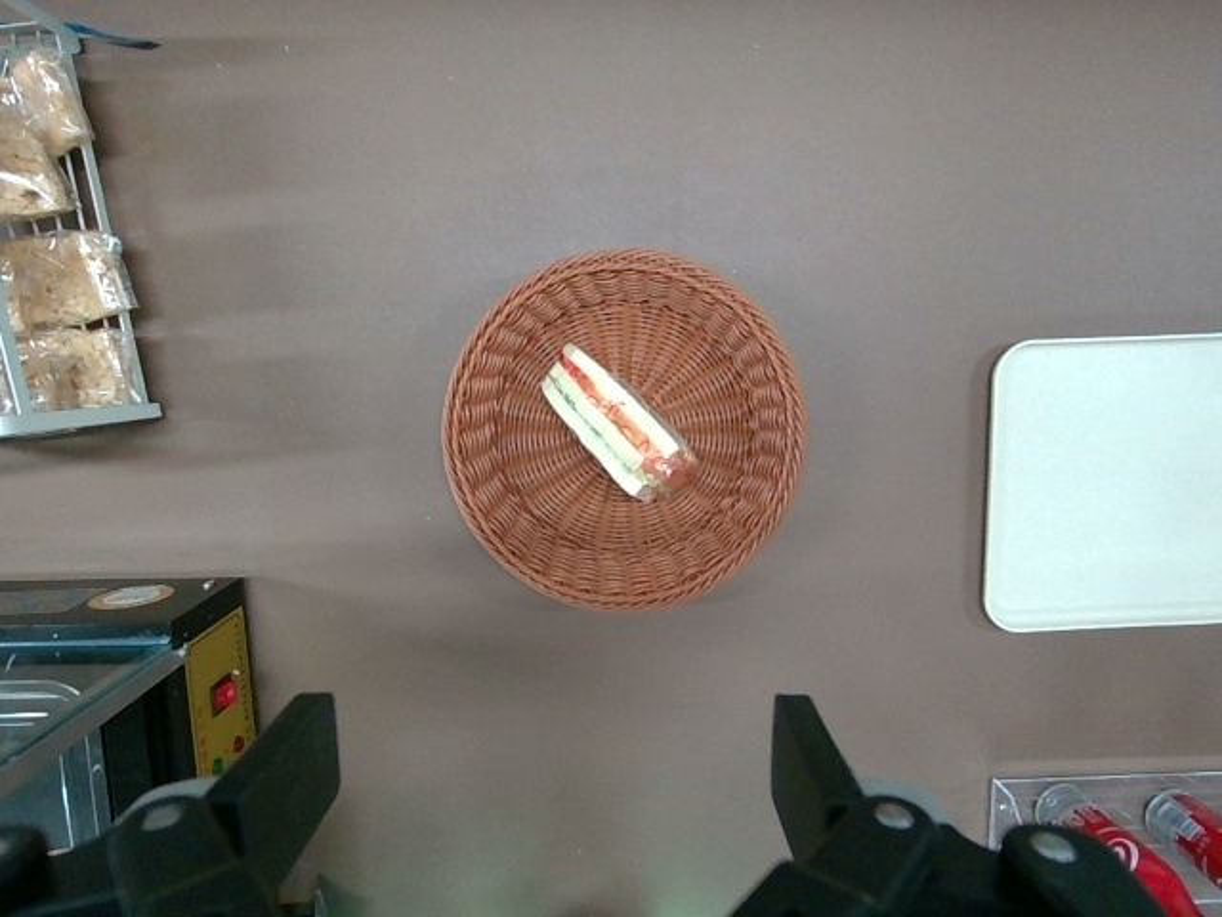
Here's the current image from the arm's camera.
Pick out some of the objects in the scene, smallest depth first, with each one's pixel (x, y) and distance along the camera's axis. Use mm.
- black yellow toaster oven: [113, 690], 473 mm
- packaged bread: [50, 102], 527 mm
- packaged bread: [56, 277], 543 mm
- packaged bread: [644, 455], 545 mm
- packaged bread: [62, 367], 549 mm
- brown wicker basket: [699, 350], 599 mm
- white rectangular tray: [1104, 509], 638 mm
- red soda can: [1066, 805], 683 mm

